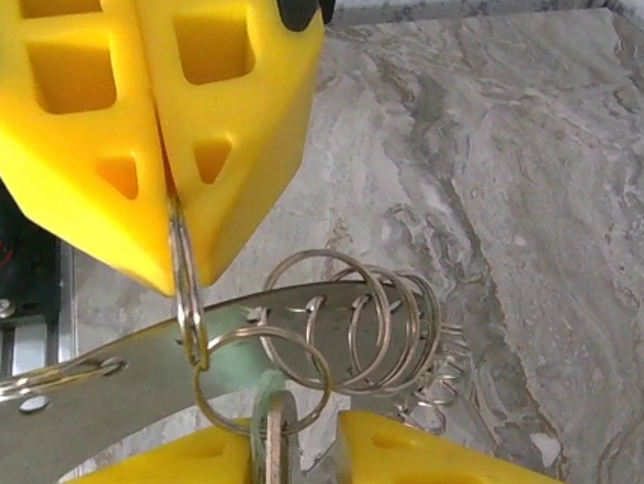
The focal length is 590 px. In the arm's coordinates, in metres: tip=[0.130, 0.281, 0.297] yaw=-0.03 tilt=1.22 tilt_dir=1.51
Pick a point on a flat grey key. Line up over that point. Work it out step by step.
Flat grey key: at (274, 463)
Spot straight below the gripper: below the image
Offset right in the image ≈ -0.005 m
Offset up in the image ≈ -0.009 m (measured parallel to the ground, though from here the point appears above the landing spot)
Image right, in the arm's axes = (cos(yaw), sin(yaw)) = (cos(-0.03), sin(-0.03)) = (1.000, -0.030)
Image up, in the arm's axes = (-sin(yaw), cos(yaw)) = (0.030, 1.000)
Move = offset right × image right + offset up × image up = -0.005 × (1.000, -0.030) + (-0.009) × (0.030, 1.000) = (-0.005, -0.009) m
New position = tip + move = (0.130, 0.281) + (-0.005, -0.009) = (0.125, 0.272) m
Length of the move = √((-0.005)² + (-0.009)²) = 0.010 m
Lined up before moving (within 0.02 m)? 0.010 < 0.02, so yes
